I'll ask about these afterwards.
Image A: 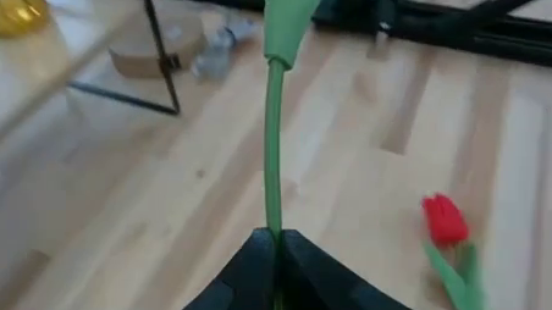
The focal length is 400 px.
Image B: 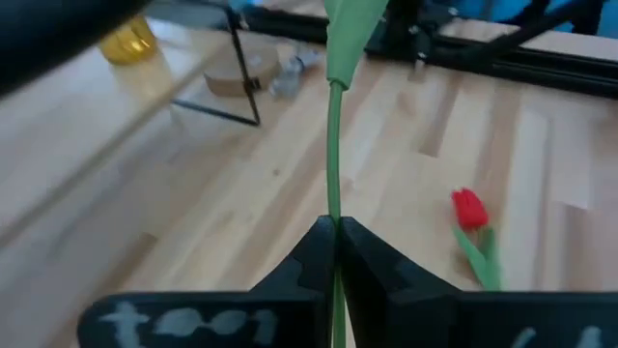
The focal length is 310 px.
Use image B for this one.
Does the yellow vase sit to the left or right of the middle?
Left.
